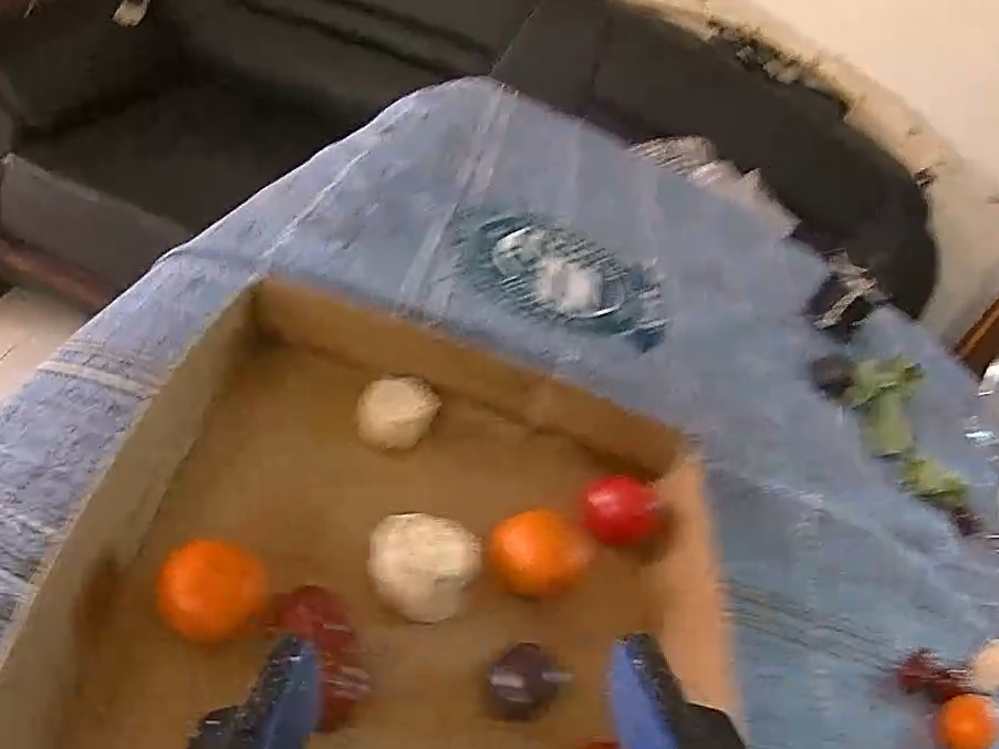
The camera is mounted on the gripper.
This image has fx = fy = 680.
I'm about to grab the tomato at (620, 507). How wide is it? Roughly is fine.

4 cm

Tell me which of the wrinkled red date at (312, 612) and the tomato at (620, 507) sits nearer to the lens.

The wrinkled red date

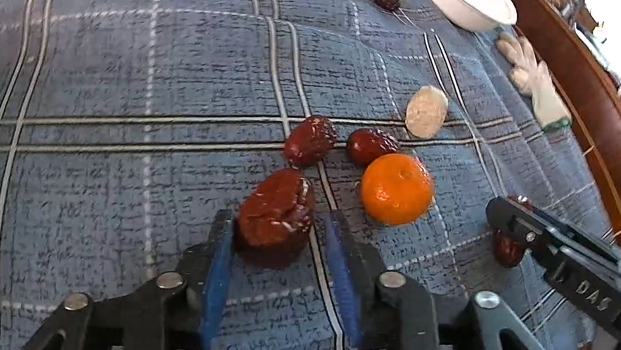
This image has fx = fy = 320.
I'm about to grab the wrinkled red date at (313, 138). How wide is it? Roughly is fine.

2 cm

